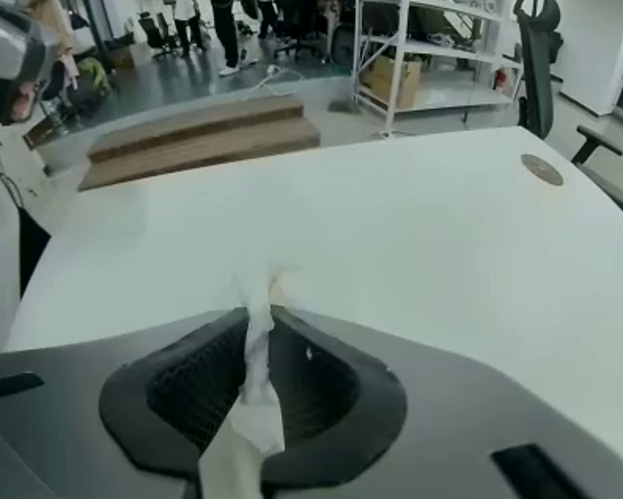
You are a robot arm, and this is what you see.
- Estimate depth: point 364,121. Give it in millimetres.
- 1921 mm
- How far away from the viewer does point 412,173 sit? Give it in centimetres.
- 21.1 cm
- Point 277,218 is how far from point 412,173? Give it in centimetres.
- 13.8 cm
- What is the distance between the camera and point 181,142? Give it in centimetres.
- 146.1 cm
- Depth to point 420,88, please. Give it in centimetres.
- 196.5 cm
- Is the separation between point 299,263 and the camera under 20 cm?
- yes
